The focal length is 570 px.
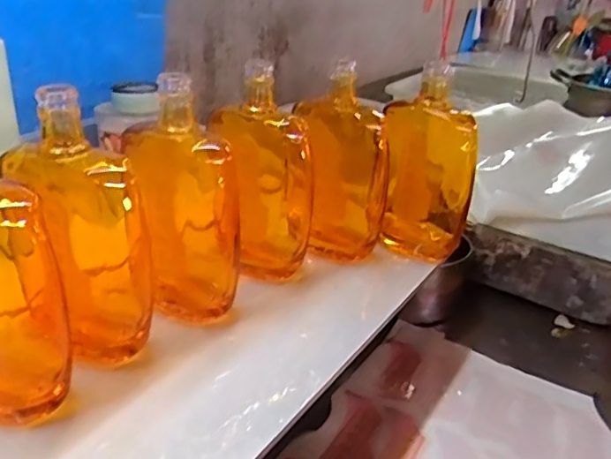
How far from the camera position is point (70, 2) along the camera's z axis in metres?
0.683

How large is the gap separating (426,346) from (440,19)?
881 millimetres

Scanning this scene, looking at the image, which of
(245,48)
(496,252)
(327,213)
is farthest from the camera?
(245,48)

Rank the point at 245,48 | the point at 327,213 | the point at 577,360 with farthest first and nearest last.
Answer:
1. the point at 245,48
2. the point at 577,360
3. the point at 327,213

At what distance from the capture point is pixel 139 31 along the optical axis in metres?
0.769

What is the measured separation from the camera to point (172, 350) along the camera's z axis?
0.457 m

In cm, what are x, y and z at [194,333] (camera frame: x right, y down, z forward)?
(-9.1, 8.6, 47.3)

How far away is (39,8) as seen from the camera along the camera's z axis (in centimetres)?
65.2

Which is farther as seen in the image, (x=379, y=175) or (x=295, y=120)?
(x=379, y=175)

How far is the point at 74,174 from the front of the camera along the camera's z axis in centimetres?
38.9

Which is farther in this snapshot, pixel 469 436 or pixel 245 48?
pixel 245 48

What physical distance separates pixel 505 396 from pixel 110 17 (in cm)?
65.2

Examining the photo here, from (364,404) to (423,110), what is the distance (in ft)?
0.981

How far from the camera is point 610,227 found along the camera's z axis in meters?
0.764

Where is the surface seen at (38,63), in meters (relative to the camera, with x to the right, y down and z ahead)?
(-0.311, -0.193, 0.668)

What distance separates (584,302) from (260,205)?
44.4 cm

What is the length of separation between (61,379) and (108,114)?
411 millimetres

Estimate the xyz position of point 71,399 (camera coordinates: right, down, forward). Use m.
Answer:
(-0.160, 0.116, 0.392)

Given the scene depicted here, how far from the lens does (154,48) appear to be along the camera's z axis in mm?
797

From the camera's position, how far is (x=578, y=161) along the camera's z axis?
0.903 meters

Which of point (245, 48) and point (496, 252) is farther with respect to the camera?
point (245, 48)

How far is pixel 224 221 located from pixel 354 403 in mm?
235

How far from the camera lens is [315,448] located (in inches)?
20.69
